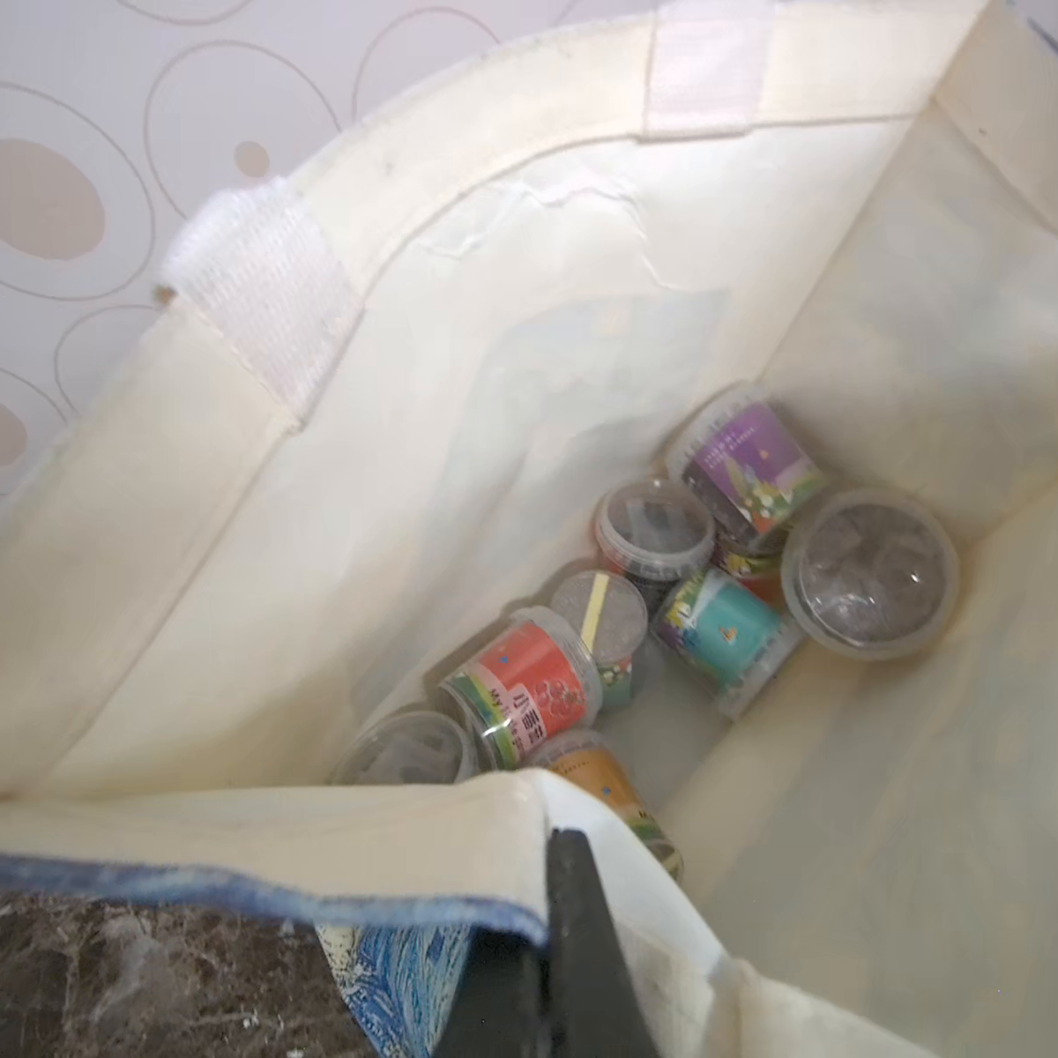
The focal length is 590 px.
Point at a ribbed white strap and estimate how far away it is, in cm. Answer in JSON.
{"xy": [250, 262], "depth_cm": 11.7}
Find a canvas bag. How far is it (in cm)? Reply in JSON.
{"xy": [1055, 321], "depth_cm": 21.8}
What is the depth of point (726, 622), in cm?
31.9
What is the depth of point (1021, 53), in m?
0.189
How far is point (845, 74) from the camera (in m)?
0.191
